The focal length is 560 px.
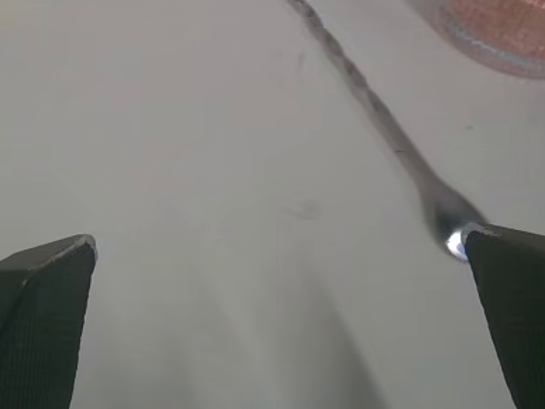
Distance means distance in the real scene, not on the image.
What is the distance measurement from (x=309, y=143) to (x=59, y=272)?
12.7 centimetres

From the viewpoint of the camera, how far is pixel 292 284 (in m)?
0.155

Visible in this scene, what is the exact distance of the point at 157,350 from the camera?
0.134 meters

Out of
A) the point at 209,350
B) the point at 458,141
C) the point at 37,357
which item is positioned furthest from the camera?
the point at 458,141

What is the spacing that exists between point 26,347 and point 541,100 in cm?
23.7

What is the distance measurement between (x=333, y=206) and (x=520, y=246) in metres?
0.094

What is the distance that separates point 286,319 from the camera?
0.147 m

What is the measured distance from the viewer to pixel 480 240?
0.097 metres

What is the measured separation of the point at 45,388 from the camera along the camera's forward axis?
74 millimetres

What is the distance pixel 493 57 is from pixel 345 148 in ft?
0.333

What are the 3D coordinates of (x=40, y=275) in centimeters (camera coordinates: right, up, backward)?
(-3.2, -1.0, -7.5)

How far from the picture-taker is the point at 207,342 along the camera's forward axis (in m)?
0.138

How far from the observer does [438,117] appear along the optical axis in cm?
22.2

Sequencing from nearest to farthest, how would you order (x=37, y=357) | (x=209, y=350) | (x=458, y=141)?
1. (x=37, y=357)
2. (x=209, y=350)
3. (x=458, y=141)

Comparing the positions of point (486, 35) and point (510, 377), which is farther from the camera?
point (486, 35)

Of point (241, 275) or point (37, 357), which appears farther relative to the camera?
point (241, 275)

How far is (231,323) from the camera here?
14.3 centimetres

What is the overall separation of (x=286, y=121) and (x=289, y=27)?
6.7cm

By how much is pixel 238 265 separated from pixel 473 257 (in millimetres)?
72

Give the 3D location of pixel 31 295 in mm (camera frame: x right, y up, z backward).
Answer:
(-32, -12, -71)

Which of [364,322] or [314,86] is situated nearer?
[364,322]

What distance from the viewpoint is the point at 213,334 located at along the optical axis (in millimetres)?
140

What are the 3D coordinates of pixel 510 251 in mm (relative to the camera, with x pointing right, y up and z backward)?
(36, -7, -88)
